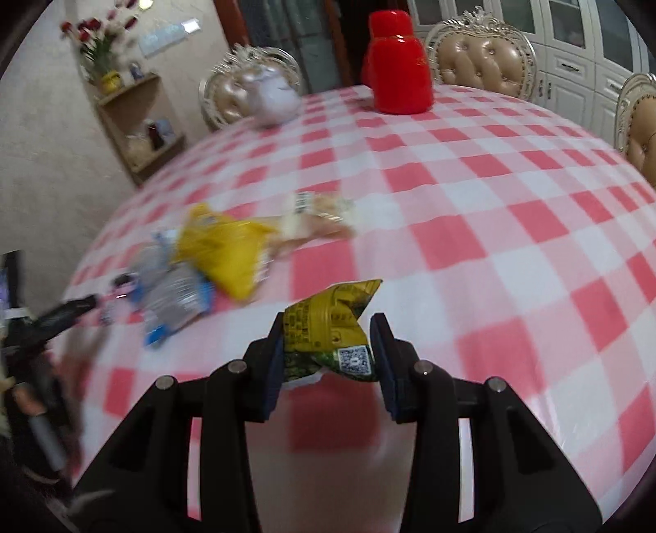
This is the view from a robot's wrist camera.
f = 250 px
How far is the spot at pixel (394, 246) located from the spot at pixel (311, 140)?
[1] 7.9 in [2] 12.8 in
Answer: [2]
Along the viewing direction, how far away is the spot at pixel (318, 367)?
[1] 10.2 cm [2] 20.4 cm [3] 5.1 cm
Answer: [1]
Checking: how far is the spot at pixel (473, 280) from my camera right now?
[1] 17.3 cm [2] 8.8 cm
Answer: [1]
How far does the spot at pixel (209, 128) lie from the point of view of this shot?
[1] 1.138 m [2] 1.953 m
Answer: [1]
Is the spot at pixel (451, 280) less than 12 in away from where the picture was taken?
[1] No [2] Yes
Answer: [2]
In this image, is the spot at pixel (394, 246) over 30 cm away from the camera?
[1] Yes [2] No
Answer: [2]
